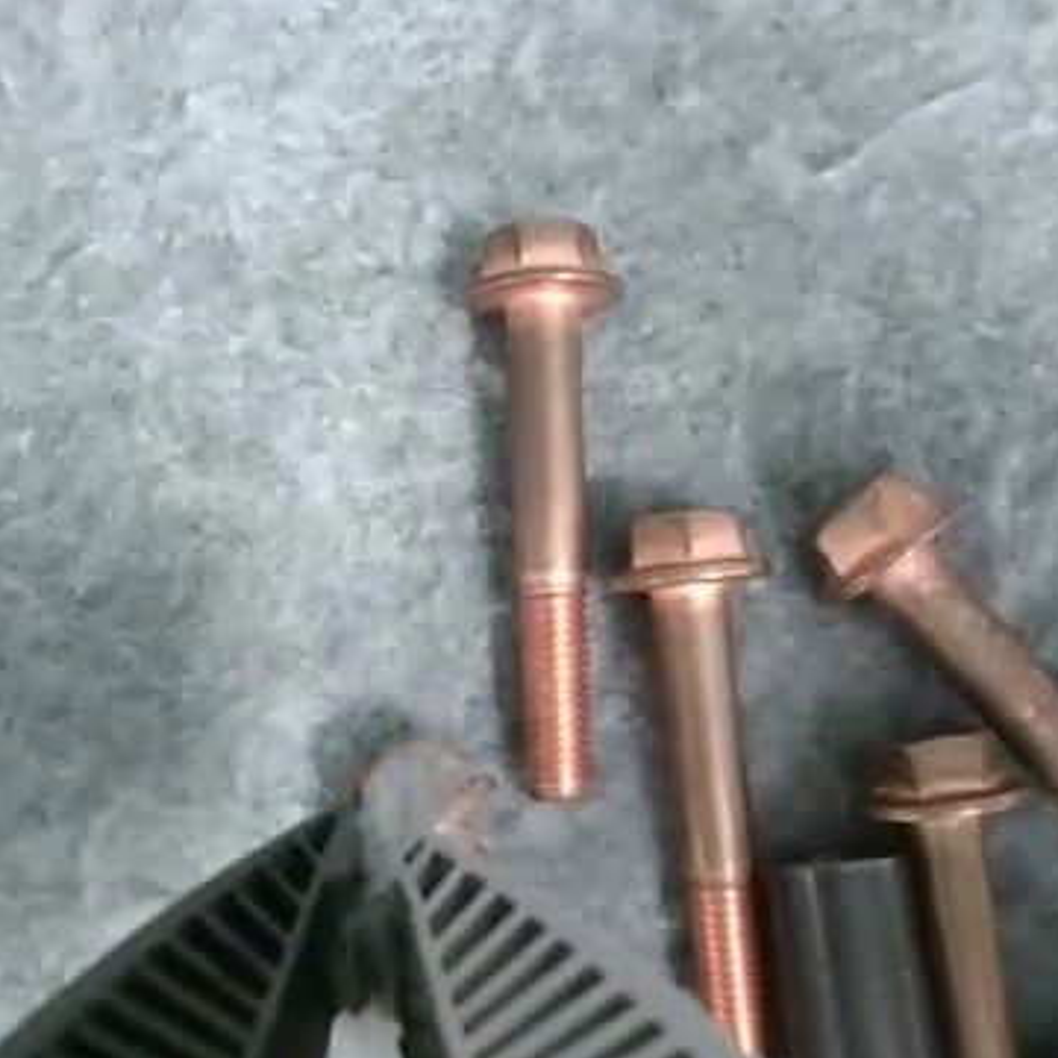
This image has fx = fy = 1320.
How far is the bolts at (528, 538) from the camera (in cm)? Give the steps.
True span ≈ 6.4 cm
Opposite edges: (519, 714), (545, 221)
Apparent span = √((545 - 519)² + (714 - 221)²) = 494 px
Depth = focal length × true span / apparent span = 1320 × 6.4 / 494 = 17.1 cm
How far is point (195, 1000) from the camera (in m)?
0.102
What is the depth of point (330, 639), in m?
0.177
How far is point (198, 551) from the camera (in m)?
0.179
